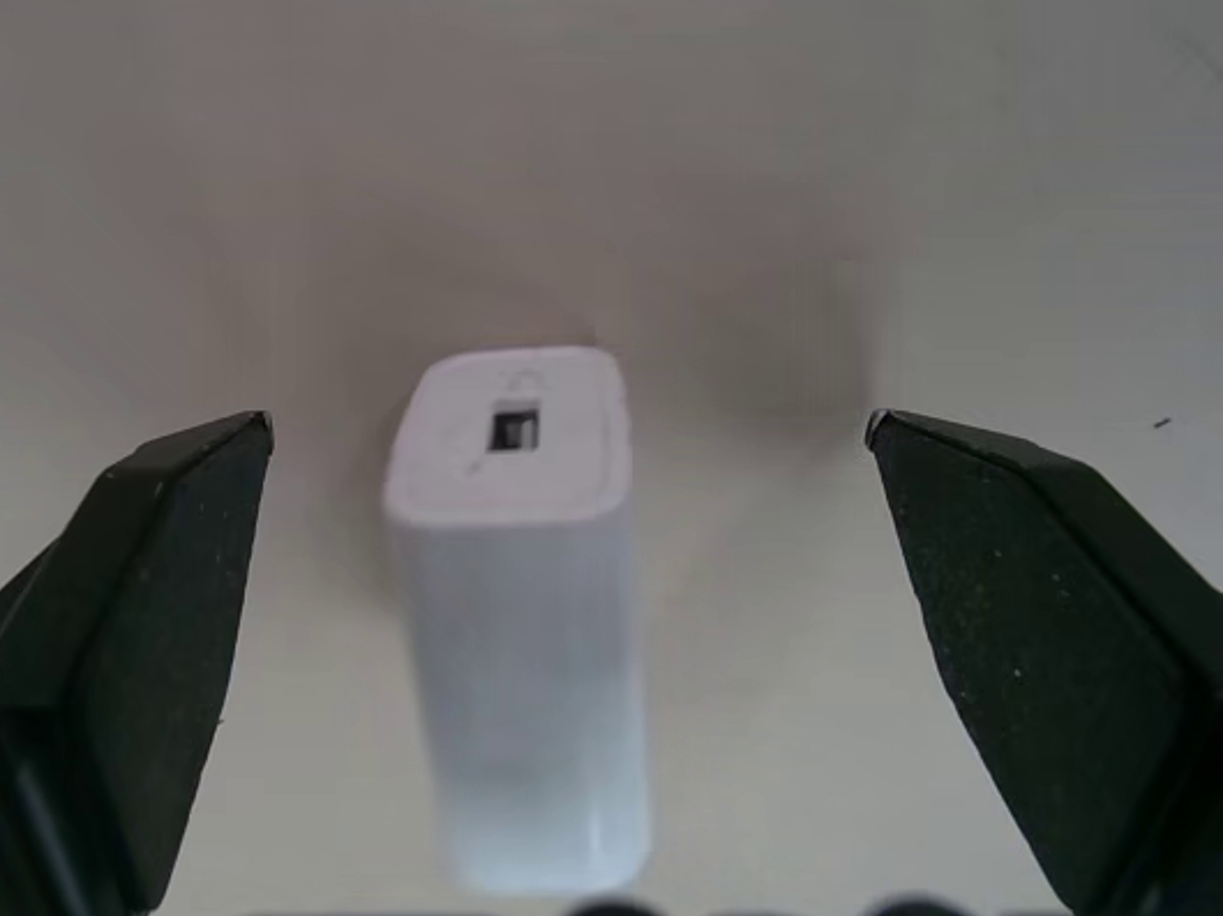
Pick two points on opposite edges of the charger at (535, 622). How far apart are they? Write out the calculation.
Actual size ~ 2.1 cm
Opposite edges: (408, 629), (630, 618)
Size in pixels = sqrt((630 - 408)**2 + (629 - 618)**2) = 222 px
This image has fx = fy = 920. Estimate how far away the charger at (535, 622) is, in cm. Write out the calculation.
Depth = focal length * actual size / size in pixels = 920 * 2.1 / 222 = 8.7 cm
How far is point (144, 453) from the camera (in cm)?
8.5
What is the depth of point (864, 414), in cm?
11.1
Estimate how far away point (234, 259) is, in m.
0.109
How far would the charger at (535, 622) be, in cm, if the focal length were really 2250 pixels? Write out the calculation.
Depth = focal length * actual size / size in pixels = 2250 * 2.1 / 222 = 21.3 cm
